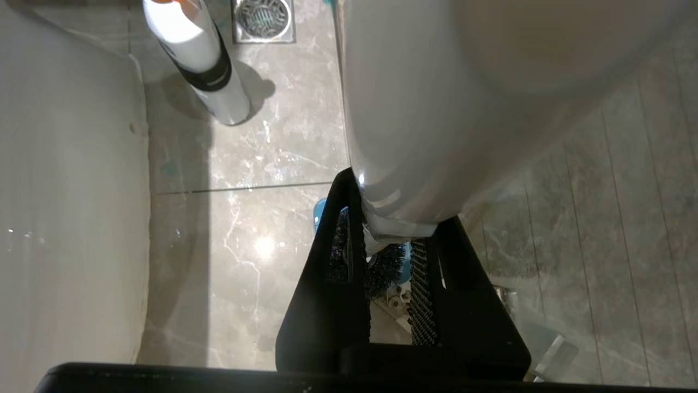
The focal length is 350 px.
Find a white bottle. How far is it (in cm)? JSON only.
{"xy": [202, 66], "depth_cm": 37.6}
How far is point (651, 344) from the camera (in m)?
0.55
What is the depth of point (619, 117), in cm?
61.2
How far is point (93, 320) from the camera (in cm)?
41.1
